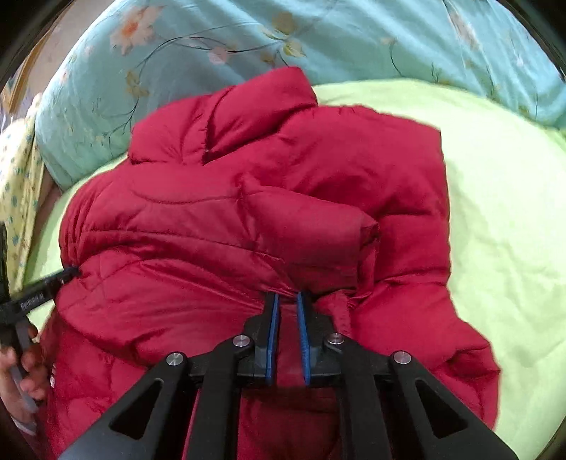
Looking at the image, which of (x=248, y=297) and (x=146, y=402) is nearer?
(x=146, y=402)

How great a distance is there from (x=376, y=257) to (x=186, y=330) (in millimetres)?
107

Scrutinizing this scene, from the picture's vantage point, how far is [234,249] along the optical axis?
0.118 metres

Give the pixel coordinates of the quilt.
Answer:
(212, 53)

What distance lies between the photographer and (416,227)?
0.101 metres

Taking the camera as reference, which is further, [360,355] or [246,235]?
[246,235]

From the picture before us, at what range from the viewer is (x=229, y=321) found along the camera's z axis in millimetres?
105

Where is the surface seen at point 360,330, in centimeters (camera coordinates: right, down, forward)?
(3.4, 4.1, 9.0)

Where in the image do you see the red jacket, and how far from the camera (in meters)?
[248,212], 0.121 meters

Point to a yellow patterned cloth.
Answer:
[18, 184]

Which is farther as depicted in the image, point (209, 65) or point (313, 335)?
point (209, 65)

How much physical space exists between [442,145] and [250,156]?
0.185 m

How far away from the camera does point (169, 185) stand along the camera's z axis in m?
0.136

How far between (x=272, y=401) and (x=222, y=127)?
0.229 meters

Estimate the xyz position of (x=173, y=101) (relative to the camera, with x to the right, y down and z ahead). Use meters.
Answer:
(-0.185, -0.230, 0.267)

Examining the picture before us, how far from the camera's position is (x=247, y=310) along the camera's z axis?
0.111 meters

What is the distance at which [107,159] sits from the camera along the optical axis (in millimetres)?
356

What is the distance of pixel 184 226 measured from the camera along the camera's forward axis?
0.123m

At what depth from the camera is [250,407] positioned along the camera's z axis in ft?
0.266

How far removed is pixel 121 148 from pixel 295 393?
20.28 inches
